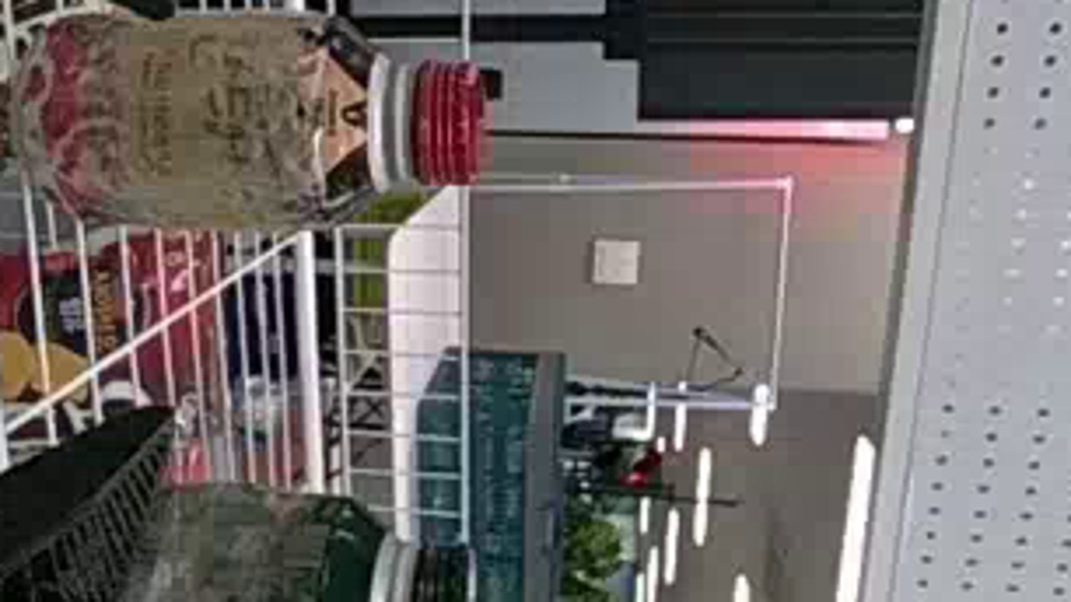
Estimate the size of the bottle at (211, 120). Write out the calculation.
True size ≈ 13.4 cm
Endpoints: (12, 120), (481, 120)
Size in pixels = 481 - 12 = 469 px
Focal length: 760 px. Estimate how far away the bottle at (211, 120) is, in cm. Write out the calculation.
Depth = focal length * true size / size in pixels = 760 * 13.4 / 469 = 21.7 cm
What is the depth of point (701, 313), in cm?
210.5
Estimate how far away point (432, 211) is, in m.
1.382
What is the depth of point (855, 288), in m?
2.036
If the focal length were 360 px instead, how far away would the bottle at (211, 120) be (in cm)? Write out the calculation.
Depth = focal length * true size / size in pixels = 360 * 13.4 / 469 = 10.3 cm
